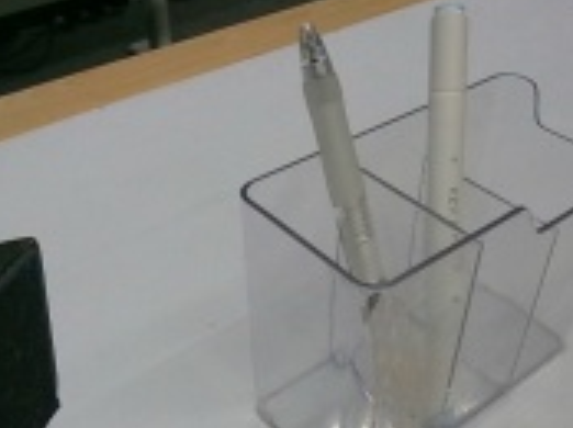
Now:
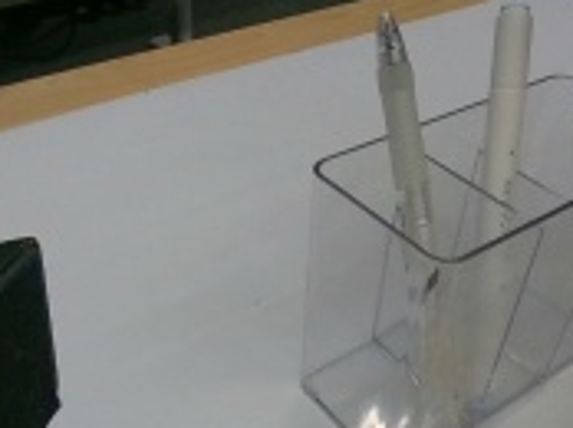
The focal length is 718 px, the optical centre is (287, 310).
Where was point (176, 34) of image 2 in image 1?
[154, 39]
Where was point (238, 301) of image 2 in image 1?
[194, 323]
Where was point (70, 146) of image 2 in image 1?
[24, 169]
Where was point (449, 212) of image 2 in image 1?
[394, 224]
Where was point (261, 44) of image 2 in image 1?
[222, 50]
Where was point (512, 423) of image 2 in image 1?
out of view
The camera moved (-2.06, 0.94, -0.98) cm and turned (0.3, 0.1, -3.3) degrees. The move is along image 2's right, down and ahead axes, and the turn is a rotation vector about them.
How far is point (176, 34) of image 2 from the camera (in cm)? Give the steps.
Same point in image 1: (154, 39)
Lens distortion: small
With the camera's turn undone = (154, 39) rotated by (-0.3, -0.1, 3.3) degrees = (169, 36)
Disparity in x = 169 − 176 = -7 px, too small to triangulate
Depth ≈ 191.7 cm
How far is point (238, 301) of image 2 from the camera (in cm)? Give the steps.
Same point in image 1: (194, 323)
Lens distortion: small
With the camera's turn undone = (194, 323) rotated by (-0.3, -0.1, 3.3) degrees = (192, 321)
Disparity in x = 192 − 238 = -46 px
Pixels from centre = 192 − 287 = -95 px
Depth = (focal length × move right − pixels from centre × move ahead) ÷ disparity = (718 × (-2.06) − (-95) × (-0.98)) ÷ (-46) = (-1479.08 − 93.1) ÷ (-46) = -1572.18 ÷ (-46) = 34.2 cm
